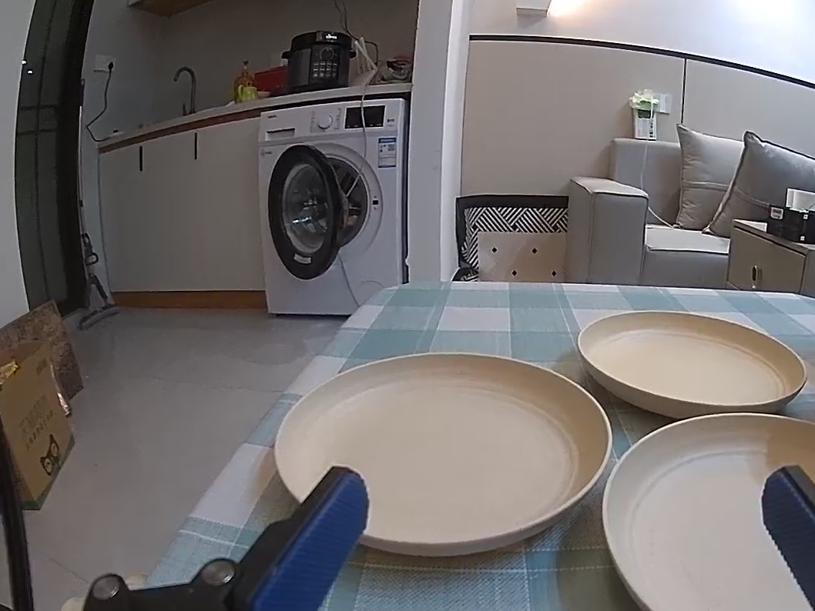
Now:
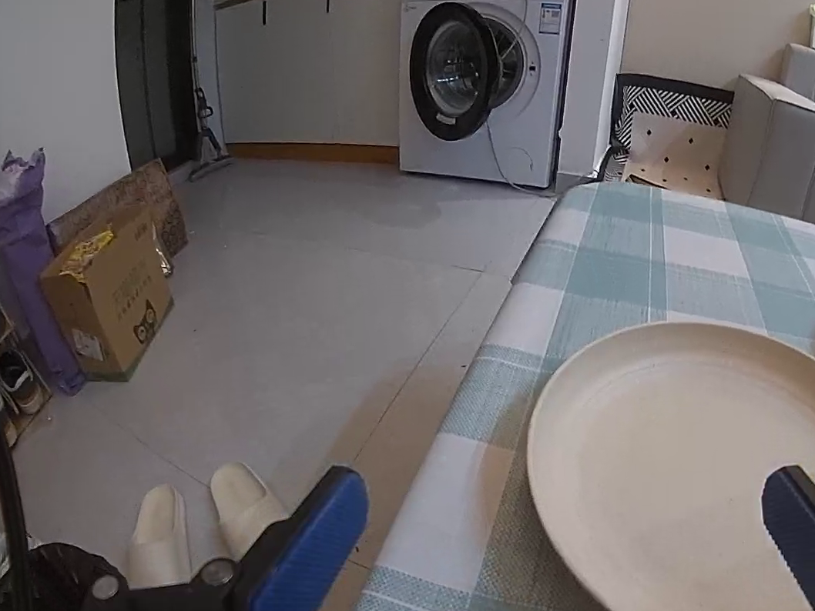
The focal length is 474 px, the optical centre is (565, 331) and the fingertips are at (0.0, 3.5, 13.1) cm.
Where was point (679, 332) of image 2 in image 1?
[418, 363]
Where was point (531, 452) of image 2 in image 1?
[278, 448]
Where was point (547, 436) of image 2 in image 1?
[296, 438]
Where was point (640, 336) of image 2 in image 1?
[383, 369]
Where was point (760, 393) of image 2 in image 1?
[488, 398]
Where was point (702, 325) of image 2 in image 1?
[437, 355]
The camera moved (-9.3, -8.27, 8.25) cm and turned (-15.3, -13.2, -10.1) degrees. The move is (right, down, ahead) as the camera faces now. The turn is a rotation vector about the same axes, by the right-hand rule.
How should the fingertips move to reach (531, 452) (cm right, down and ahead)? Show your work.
Same point in image 1: (278, 448)
Lens distortion: large, but it has little effect on this depth
Without the rotation = (278, 448) rotated by (15.3, 13.2, 10.1) degrees = (411, 277)
Shift in y = 277 - 452 = -175 px
Pixels from centre = 277 - 331 = -54 px
Depth = (focal length * move down - pixels from centre * move ahead) / shift = (474 * (-8.27) - (-54) * 8.25) / (-175) = (-3919.98 - (-445.5)) / (-175) = -3474.48 / (-175) = 19.9 cm
Right of the camera = (x - centre x) * depth / focal length = (531 - 565) * 19.9 / 474 = -1.4 cm
Down from the camera = (y - centre y) * depth / focal length = (452 - 331) * 19.9 / 474 = 5.1 cm
Offset = (right, down, depth) - fingertips = (-1.4, 5.1, 19.9) - (0.0, 3.5, 13.1) = (-1.4, 1.6, 6.8) cm
Between the fingers? no
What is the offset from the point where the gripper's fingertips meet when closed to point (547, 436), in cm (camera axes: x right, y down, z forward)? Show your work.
Same point in image 1: (296, 438)
Lens distortion: large, but it has little effect on this depth
Without the rotation = (296, 438) rotated by (15.3, 13.2, 10.1) degrees = (426, 271)
Shift in y = 271 - 436 = -165 px
Pixels from centre = 271 - 331 = -60 px
Depth = (focal length * move down - pixels from centre * move ahead) / shift = (474 * (-8.27) - (-60) * 8.25) / (-165) = (-3919.98 - (-495)) / (-165) = -3424.98 / (-165) = 20.8 cm
Right of the camera = (x - centre x) * depth / focal length = (547 - 565) * 20.8 / 474 = -0.8 cm
Down from the camera = (y - centre y) * depth / focal length = (436 - 331) * 20.8 / 474 = 4.6 cm
Offset = (right, down, depth) - fingertips = (-0.8, 4.6, 20.8) - (0.0, 3.5, 13.1) = (-0.8, 1.1, 7.7) cm
Between the fingers? no
